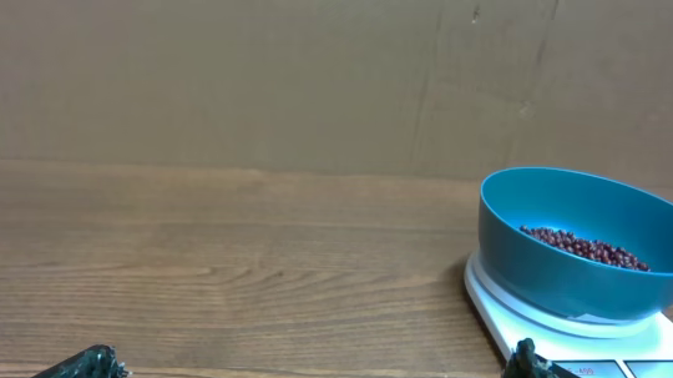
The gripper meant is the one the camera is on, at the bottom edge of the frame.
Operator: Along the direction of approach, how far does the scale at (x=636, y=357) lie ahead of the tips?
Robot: 154 mm.
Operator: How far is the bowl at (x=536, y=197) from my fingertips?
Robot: 376 mm.
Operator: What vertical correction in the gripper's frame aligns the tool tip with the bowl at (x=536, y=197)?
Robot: Down: 78 mm.
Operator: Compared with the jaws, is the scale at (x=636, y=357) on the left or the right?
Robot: Right.
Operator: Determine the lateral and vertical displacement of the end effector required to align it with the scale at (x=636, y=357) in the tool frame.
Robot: Right: 236 mm, then down: 146 mm.
